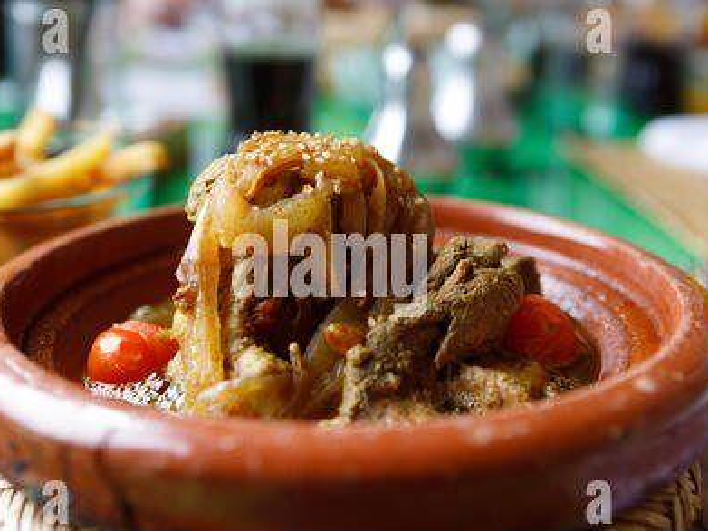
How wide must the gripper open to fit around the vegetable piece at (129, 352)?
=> 2.0 cm.
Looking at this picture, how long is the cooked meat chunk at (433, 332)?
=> 7.7 cm.
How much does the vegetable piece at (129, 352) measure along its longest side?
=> 3.1 cm.
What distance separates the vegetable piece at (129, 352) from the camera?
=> 41.3 cm.
